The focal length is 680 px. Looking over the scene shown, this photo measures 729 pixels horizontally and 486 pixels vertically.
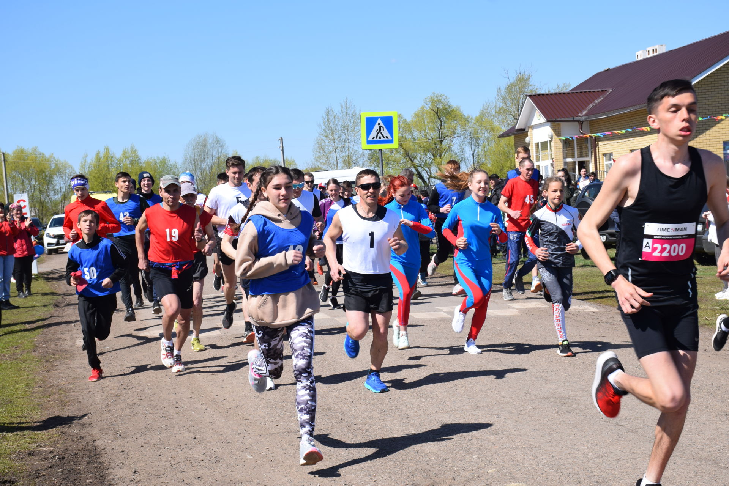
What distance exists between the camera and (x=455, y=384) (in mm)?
6605

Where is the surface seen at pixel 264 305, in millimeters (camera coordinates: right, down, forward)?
(-734, 460, 4973)

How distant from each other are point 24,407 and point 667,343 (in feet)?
19.1

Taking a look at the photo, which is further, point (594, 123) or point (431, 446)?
point (594, 123)

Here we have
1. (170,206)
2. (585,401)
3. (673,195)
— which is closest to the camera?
(673,195)

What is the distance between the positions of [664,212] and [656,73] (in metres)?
35.2

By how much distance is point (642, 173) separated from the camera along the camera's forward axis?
356 centimetres

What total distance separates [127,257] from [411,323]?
4.87m

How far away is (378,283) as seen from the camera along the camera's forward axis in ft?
20.8

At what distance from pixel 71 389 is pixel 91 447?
2187 millimetres

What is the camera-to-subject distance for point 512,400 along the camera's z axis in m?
5.89

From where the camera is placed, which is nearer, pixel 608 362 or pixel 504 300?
pixel 608 362

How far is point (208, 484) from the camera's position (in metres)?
4.39

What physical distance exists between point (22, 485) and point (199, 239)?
11.9 ft

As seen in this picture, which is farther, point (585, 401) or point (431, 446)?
point (585, 401)

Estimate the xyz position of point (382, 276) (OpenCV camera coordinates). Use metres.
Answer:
(0.17, 0.32, 6.39)

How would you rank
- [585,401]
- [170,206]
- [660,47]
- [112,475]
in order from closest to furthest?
[112,475]
[585,401]
[170,206]
[660,47]

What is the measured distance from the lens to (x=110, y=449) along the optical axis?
5.21 m

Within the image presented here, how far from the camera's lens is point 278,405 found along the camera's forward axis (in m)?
6.18

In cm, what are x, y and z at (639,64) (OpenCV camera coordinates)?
(1574, -1025, 3881)

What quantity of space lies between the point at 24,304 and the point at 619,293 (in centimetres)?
1476

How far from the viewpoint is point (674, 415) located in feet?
11.7

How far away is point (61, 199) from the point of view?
74875mm
